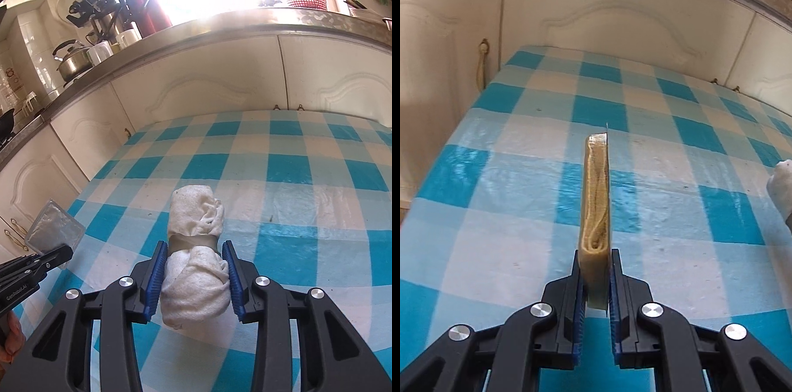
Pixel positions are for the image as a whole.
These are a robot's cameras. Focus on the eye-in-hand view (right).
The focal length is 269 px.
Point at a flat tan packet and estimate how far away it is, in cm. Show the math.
Position in the image: (595, 206)
Edge pixels: (580, 221), (610, 221)
Apparent size = 610 - 580 = 30 px
Physical size ≈ 1.0 cm
Distance = focal length × physical size / apparent size = 269 × 1.0 / 30 = 9.0 cm
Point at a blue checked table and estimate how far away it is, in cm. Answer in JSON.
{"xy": [688, 211], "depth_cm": 19.2}
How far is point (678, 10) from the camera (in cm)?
33.3
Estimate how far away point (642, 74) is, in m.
0.36
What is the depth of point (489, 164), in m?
0.18
